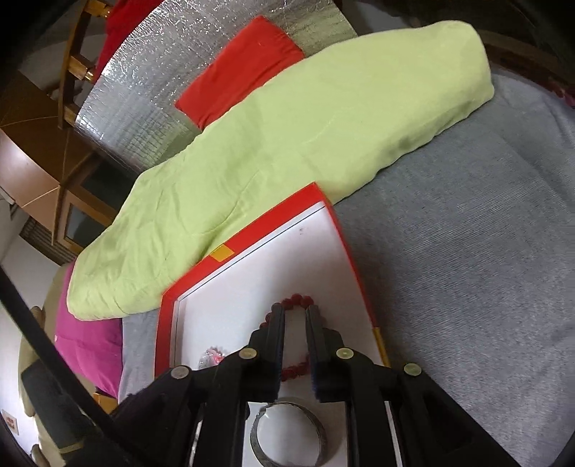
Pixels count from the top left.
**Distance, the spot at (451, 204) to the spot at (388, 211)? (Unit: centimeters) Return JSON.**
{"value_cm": 5.4}

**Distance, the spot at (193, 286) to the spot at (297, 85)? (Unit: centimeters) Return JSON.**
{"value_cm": 28.0}

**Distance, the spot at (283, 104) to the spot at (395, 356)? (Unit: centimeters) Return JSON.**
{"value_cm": 25.5}

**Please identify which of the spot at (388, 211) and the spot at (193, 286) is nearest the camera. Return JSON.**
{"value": "spot at (388, 211)"}

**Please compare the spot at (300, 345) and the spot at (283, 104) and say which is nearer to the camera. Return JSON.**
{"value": "spot at (300, 345)"}

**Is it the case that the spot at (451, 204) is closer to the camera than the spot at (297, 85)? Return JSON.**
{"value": true}

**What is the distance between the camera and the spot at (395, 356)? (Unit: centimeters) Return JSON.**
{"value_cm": 11.3}

